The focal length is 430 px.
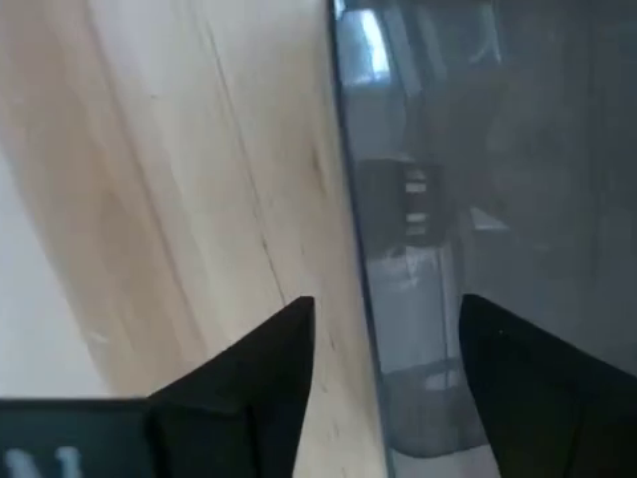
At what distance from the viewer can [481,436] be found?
0.170m

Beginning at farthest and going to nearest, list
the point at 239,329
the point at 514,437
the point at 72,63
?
the point at 239,329 > the point at 72,63 > the point at 514,437

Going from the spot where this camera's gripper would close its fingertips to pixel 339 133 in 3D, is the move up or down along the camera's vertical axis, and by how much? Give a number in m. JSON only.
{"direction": "up", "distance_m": 0.053}

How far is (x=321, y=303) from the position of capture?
0.497 ft

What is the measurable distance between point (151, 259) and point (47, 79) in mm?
59

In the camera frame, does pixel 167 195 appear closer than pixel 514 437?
No

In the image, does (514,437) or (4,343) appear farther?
(4,343)

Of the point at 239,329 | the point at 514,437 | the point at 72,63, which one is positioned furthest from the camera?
the point at 239,329

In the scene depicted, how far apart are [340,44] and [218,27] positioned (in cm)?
3.6

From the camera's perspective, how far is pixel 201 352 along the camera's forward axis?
5.98 inches

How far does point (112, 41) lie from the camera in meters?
0.126

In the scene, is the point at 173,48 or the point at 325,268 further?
the point at 325,268

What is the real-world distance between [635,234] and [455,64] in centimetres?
9.5

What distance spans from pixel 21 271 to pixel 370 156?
0.115m

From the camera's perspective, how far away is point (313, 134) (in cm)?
13.7

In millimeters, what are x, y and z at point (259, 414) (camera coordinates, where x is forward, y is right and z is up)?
(62, -8, -25)

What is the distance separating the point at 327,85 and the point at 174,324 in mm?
93

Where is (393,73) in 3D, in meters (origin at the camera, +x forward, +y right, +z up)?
(0.133, 0.023, 0.051)

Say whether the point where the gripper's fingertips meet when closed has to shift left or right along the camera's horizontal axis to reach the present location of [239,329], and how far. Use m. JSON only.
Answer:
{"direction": "left", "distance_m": 0.045}

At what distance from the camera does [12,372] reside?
146 millimetres

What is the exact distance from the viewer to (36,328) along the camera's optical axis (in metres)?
0.144

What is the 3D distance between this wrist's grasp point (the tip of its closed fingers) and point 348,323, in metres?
0.047

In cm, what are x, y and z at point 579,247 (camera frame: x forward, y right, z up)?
(15.3, 9.6, -0.3)

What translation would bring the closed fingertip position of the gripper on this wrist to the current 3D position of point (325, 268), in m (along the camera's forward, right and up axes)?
(0.040, -0.015, 0.009)

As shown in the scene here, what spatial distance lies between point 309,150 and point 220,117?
0.029 m

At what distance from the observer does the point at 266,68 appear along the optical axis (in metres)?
0.131

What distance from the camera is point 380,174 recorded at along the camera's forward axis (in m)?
0.140
